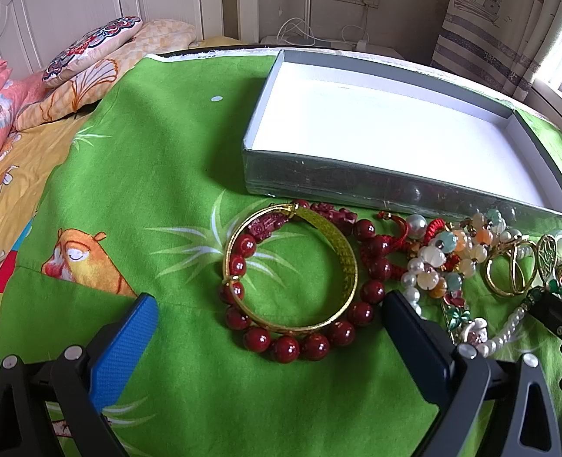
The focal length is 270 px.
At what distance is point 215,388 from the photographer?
93 millimetres

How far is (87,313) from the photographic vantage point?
103 millimetres

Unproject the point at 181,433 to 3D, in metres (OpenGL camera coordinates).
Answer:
(-0.039, -0.084, -0.080)

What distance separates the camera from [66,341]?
93 millimetres

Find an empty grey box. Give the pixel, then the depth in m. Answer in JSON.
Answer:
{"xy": [358, 189], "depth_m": 0.136}

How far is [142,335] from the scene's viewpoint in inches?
3.61

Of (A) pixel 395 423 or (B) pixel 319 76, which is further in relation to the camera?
(B) pixel 319 76

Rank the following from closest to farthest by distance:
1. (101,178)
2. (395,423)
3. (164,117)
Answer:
(395,423) → (101,178) → (164,117)

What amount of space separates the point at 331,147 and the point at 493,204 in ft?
0.38

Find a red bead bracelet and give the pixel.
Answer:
[292, 343]

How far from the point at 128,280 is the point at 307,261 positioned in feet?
0.29

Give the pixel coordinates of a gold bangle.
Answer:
(347, 258)

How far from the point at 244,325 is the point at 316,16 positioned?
1022mm

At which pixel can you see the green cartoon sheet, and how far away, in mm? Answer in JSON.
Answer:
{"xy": [149, 178], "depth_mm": 157}

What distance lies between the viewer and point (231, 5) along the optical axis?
0.68m

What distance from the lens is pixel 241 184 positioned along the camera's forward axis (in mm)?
156

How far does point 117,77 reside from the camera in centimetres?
48.9

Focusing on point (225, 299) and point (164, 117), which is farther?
point (164, 117)

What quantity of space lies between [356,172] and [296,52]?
6.89 inches

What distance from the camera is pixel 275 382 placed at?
0.10 meters

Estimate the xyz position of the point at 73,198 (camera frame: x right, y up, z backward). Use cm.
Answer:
(-13.9, 1.9, -14.0)
